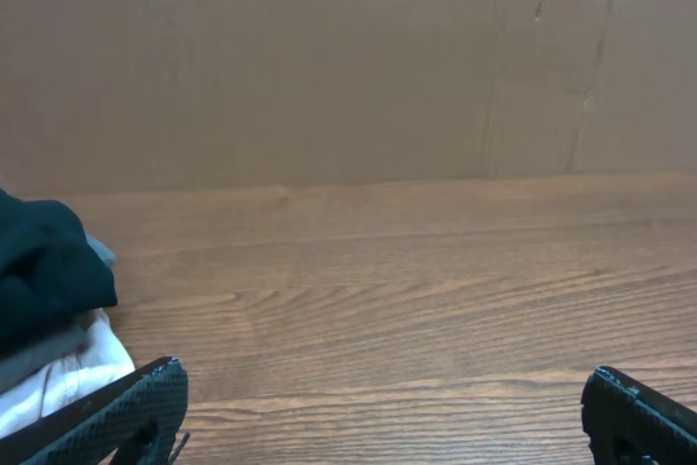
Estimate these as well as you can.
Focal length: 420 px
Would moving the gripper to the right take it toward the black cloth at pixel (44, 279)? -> nope
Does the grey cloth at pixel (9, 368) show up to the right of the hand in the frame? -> nope
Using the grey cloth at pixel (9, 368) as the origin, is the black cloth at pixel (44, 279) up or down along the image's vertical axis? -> up
